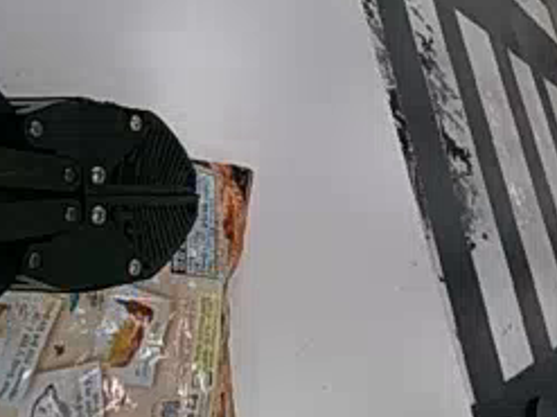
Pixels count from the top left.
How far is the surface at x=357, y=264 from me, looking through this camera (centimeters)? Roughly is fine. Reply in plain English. The camera is separated from the surface at x=357, y=264 by 43 centimeters.
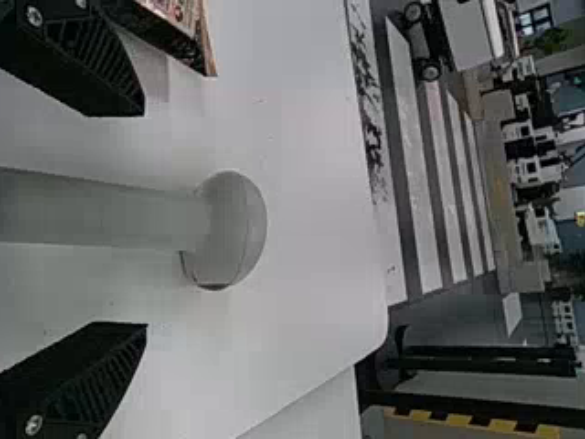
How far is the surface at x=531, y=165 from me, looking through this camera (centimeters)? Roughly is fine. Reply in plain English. The camera is separated from the surface at x=531, y=165 by 793 centimeters.
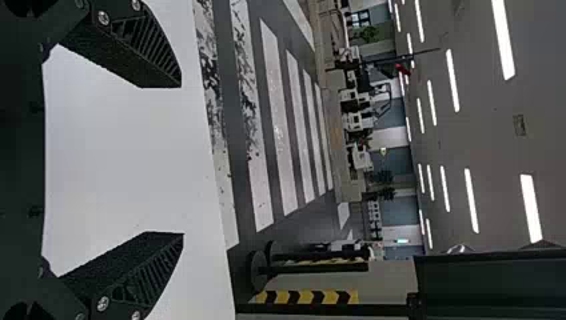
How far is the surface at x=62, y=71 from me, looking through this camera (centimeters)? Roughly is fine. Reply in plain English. The camera is separated from the surface at x=62, y=71 by 33 centimeters.
